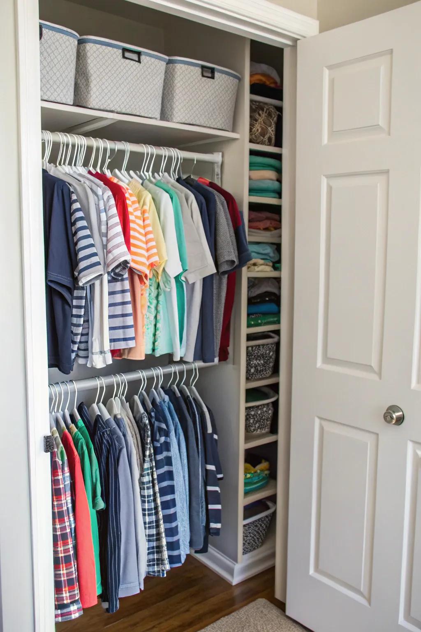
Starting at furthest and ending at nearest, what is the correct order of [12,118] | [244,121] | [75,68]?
[244,121] → [75,68] → [12,118]

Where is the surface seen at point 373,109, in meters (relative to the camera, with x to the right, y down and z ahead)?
(0.50, -0.64, 1.78)

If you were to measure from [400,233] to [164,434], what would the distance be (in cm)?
109

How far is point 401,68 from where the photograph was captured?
171cm

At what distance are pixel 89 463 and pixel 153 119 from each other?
1.24 m

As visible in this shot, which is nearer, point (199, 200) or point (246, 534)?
point (199, 200)

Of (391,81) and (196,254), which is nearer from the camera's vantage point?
(391,81)

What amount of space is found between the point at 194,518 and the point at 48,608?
73cm

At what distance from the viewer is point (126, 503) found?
2.01 m

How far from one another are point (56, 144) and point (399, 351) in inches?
59.3

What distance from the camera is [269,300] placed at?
253cm

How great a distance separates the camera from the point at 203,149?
8.13ft

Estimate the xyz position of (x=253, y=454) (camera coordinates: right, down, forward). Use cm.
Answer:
(21, 69, 285)

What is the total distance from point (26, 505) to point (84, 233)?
812 mm

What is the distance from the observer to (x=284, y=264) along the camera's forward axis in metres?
2.17

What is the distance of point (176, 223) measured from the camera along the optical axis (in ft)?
6.84

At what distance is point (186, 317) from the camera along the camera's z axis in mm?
2160

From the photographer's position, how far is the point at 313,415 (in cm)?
206

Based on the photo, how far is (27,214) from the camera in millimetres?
1543

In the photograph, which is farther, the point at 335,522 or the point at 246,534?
the point at 246,534

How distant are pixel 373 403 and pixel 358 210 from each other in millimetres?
624

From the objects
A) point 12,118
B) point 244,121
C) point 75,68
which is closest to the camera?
point 12,118

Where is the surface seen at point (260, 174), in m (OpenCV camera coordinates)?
(0.21, -0.59, 2.40)
